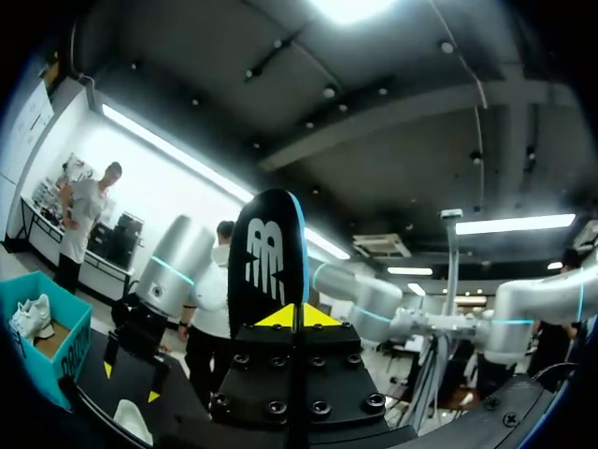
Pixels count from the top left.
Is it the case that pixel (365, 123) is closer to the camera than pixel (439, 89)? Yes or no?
No.
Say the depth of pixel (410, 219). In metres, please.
Around 3.62 m.
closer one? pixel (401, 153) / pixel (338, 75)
Pixel (338, 75).
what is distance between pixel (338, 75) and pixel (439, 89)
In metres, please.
Around 1.06 m.
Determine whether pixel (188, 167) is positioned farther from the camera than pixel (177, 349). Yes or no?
Yes.
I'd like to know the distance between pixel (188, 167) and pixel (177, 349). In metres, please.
Around 2.75 m.
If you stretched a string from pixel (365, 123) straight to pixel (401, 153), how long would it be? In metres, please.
Around 0.90 m.
